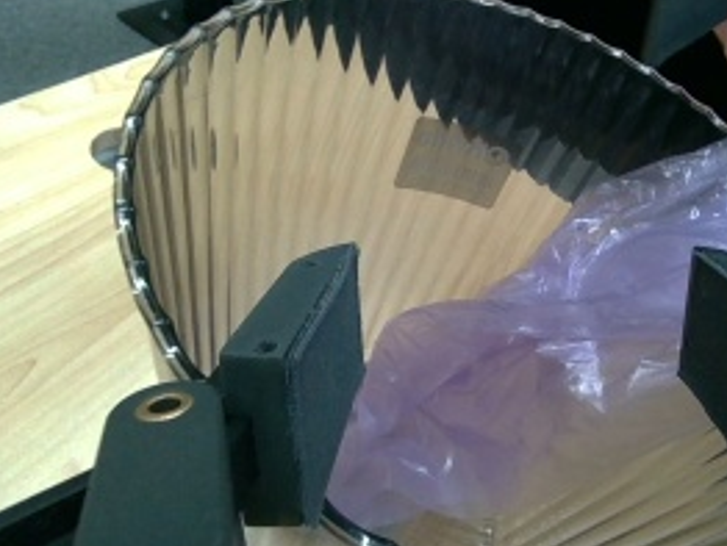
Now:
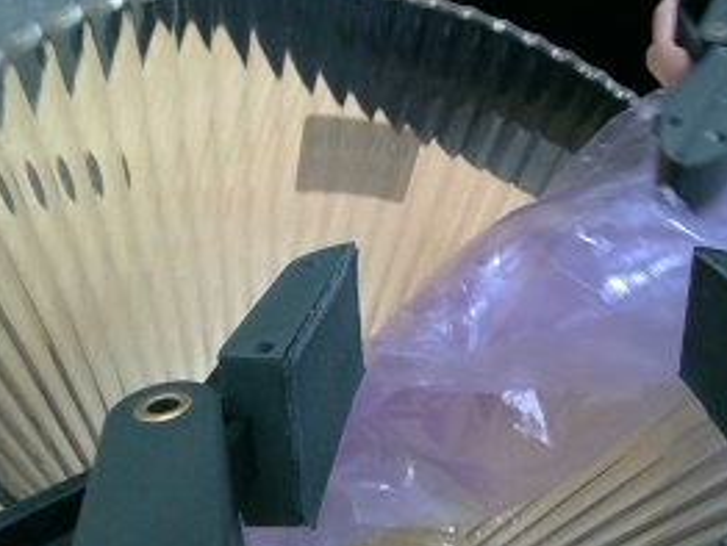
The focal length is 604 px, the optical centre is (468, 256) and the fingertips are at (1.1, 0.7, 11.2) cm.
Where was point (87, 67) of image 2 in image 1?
[221, 58]
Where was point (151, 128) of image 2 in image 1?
[262, 115]
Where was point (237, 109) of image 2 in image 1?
[331, 105]
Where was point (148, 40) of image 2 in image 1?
[270, 36]
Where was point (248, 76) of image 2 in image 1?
[347, 75]
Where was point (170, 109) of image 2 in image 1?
[281, 100]
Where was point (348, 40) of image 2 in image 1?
[440, 51]
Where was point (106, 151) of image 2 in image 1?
[225, 130]
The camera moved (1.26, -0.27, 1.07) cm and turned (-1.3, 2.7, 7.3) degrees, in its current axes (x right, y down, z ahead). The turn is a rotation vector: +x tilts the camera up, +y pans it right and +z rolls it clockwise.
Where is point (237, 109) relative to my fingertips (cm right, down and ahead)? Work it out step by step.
Same point in image 1: (331, 105)
Lens distortion: small
With the camera's turn undone = (331, 105) rotated by (1.3, -2.7, -7.3) degrees = (281, 109)
Shift in x = 281 − 237 = 44 px
Pixels from centre = 281 − 468 = -187 px
Depth = (focal length × move right − pixels from centre × move ahead) / shift = (604 × 1.26 − (-187) × 1.07) / 44 = (761.04 − (-200.09)) / 44 = 961.13 / 44 = 21.8 cm
Right of the camera = (x − centre x) × depth / focal length = (237 − 468) × 21.8 / 604 = -8.3 cm
Down from the camera = (y − centre y) × depth / focal length = (109 − 256) × 21.8 / 604 = -5.3 cm
Offset = (right, down, depth) − fingertips = (-8.3, -5.3, 21.8) − (1.1, 0.7, 11.2) = (-9.4, -6.0, 10.6) cm
Between the fingers? no
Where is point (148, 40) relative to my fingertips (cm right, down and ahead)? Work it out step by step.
Same point in image 1: (270, 36)
Lens distortion: small
With the camera's turn undone = (270, 36) rotated by (1.3, -2.7, -7.3) degrees = (208, 46)
Shift in x = 208 − 148 = 60 px
Pixels from centre = 208 − 468 = -260 px
Depth = (focal length × move right − pixels from centre × move ahead) / shift = (604 × 1.26 − (-260) × 1.07) / 60 = (761.04 − (-278.2)) / 60 = 1039.24 / 60 = 17.3 cm
Right of the camera ≈ -9.3 cm
Down from the camera ≈ -6.3 cm
Offset = (right, down, depth) − fingertips = (-9.3, -6.3, 17.3) − (1.1, 0.7, 11.2) = (-10.4, -7.0, 6.1) cm
Between the fingers? no
